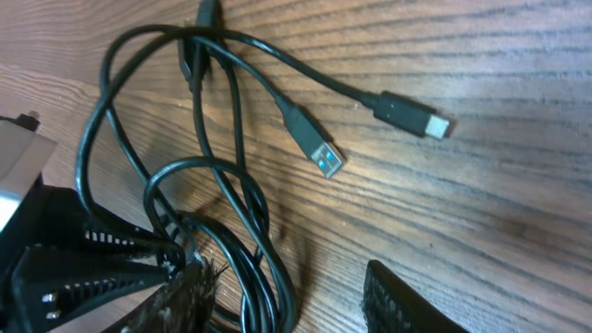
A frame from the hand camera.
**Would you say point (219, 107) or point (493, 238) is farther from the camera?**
point (219, 107)

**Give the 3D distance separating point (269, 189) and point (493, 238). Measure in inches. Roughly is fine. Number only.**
4

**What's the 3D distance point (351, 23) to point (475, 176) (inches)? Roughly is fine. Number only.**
3

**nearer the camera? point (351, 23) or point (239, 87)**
point (351, 23)

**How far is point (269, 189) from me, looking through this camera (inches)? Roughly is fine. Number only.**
7

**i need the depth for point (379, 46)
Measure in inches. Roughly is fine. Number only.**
5

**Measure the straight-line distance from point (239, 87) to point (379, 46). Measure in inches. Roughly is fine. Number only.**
3

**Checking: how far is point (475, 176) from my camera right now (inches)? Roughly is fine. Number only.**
4

